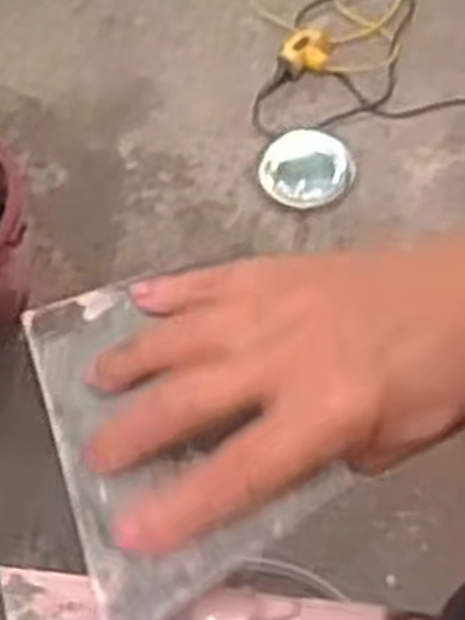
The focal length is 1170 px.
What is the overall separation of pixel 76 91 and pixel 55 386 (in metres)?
1.472

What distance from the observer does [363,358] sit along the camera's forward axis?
15.29 inches

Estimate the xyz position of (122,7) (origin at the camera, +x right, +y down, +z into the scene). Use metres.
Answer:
(-0.186, -0.514, 2.004)

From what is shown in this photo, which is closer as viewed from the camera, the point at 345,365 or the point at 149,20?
the point at 345,365

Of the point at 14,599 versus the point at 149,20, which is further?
the point at 149,20

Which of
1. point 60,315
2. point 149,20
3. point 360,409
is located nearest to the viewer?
point 360,409

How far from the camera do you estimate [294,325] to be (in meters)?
0.398

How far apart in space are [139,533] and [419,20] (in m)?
1.731

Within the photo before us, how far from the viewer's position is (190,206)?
70.28 inches

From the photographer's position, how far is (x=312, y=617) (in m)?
0.435

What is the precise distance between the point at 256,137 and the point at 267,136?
2.2 cm

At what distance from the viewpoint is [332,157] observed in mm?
1746

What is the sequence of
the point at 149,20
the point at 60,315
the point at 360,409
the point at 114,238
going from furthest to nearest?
1. the point at 149,20
2. the point at 114,238
3. the point at 60,315
4. the point at 360,409

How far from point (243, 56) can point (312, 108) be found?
0.160m

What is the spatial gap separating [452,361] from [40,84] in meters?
1.561

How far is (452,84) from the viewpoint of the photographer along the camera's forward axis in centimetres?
191.9

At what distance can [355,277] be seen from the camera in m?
0.409

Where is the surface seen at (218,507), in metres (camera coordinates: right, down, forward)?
(-0.005, 0.067, 0.399)

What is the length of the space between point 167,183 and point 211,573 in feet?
4.725

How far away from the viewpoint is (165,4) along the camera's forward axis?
6.567 feet

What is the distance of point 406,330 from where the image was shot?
0.395m

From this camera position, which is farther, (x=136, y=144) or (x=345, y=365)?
(x=136, y=144)

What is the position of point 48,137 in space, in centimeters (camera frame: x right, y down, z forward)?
(-28.7, -26.9, 183.8)
